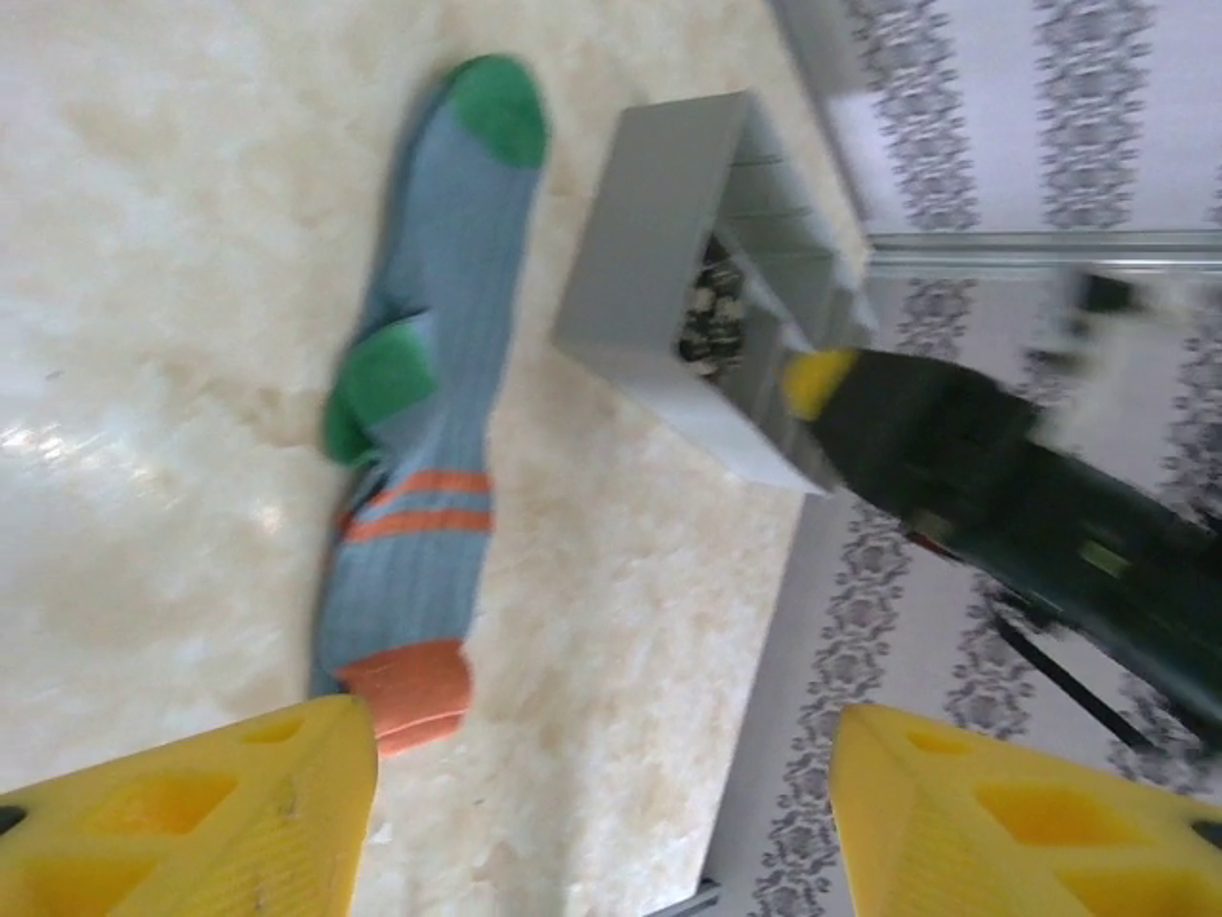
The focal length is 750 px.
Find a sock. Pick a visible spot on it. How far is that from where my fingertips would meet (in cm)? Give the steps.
Where the fingertips would meet: at (605, 739), depth ≈ 9.4 cm
Sock: at (417, 383), depth ≈ 32.7 cm
Ahead = object depth − fingertip depth = 32.7 − 9.4 = 23.3 cm
Right of the fingertips ≈ -8.0 cm
Down from the fingertips ≈ -7.0 cm
Distance = √(ahead² + right² + down²) = √(23.3² + (-8.0)² + (-7.0)²) = 25.6 cm
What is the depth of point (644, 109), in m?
0.429
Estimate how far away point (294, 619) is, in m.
0.313
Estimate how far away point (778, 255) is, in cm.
54.8
